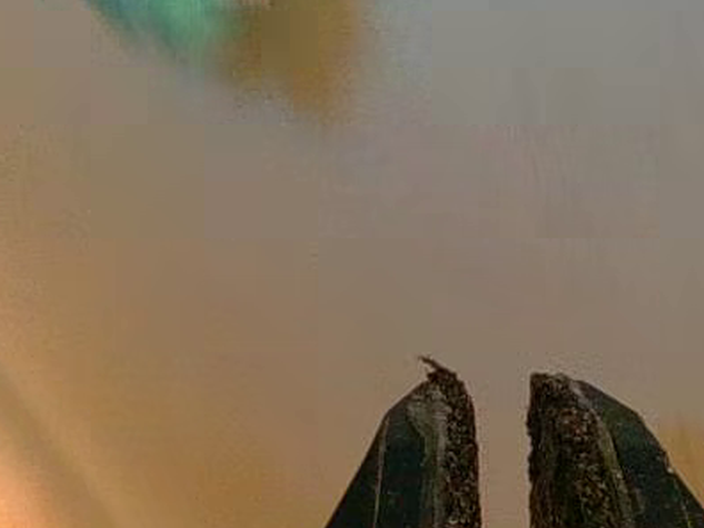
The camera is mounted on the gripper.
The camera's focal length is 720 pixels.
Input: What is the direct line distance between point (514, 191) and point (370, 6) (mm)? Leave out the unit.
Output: 51
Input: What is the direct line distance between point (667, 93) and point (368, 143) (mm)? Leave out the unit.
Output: 79
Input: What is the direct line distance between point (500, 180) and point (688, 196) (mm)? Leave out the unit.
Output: 42
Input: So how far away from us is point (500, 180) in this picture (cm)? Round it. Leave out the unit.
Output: 16
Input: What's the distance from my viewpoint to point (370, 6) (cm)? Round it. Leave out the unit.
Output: 16
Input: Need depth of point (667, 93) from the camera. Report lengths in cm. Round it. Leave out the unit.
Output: 12
